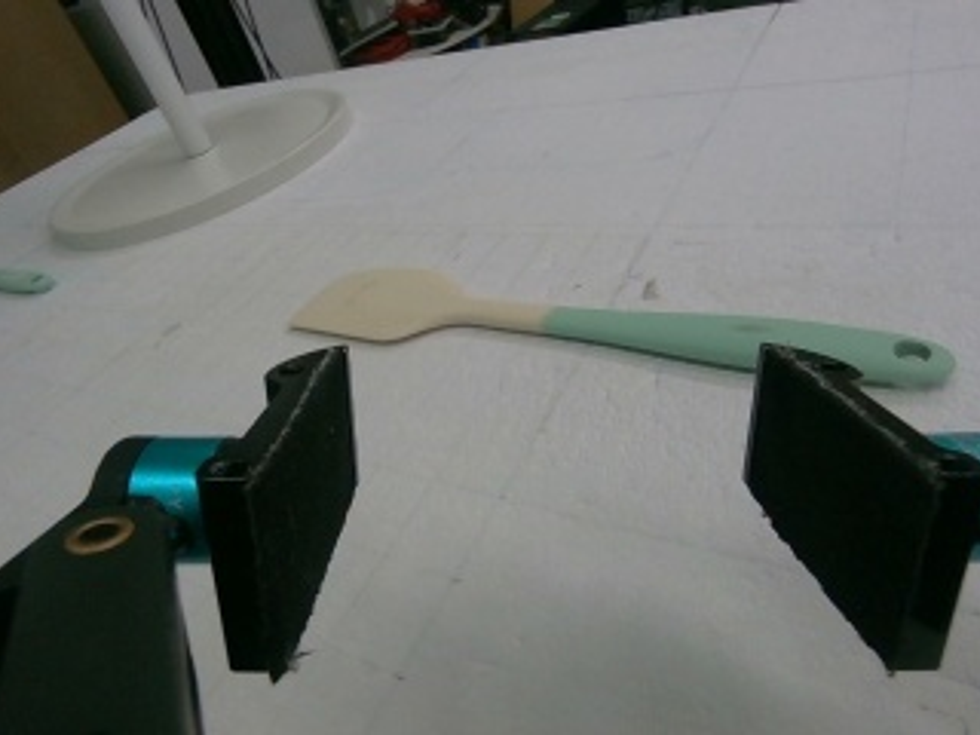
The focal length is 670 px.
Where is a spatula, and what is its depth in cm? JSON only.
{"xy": [381, 304], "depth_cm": 24.9}
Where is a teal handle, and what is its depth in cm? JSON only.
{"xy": [904, 359], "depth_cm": 15.6}
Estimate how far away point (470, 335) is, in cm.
22.0
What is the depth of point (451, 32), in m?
2.927
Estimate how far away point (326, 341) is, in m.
0.242
